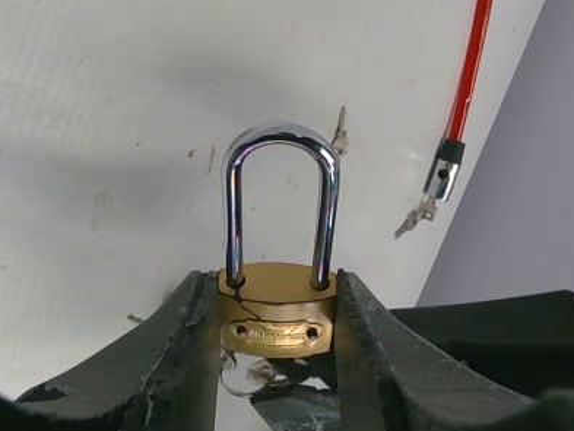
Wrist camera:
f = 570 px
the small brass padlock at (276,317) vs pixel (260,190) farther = Pixel (260,190).
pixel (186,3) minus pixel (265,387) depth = 7.9 cm.
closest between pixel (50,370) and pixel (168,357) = Pixel (168,357).
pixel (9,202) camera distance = 20.8 cm.
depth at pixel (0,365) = 23.2 cm.
